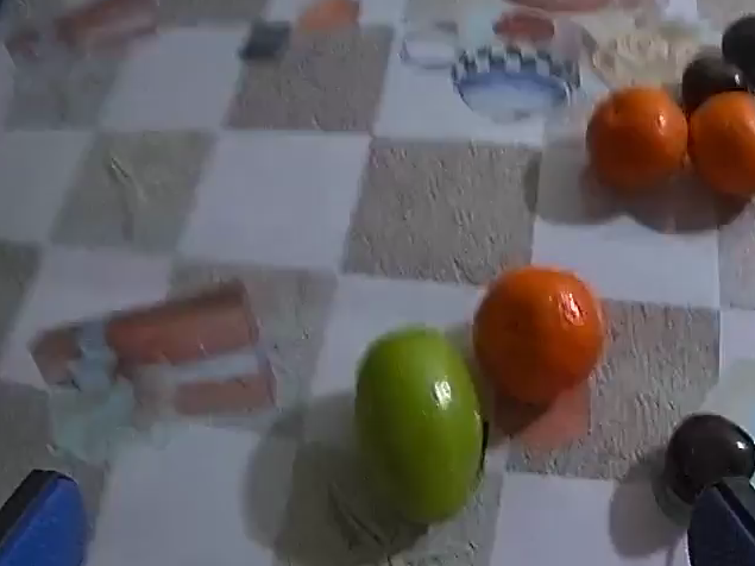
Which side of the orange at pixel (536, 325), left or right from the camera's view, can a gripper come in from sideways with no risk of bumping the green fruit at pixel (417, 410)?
right
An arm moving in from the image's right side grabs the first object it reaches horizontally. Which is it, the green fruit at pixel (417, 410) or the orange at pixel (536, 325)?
the orange
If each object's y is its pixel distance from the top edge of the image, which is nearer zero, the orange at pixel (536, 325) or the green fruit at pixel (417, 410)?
the orange
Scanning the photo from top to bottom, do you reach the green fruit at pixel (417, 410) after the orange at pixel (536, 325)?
yes
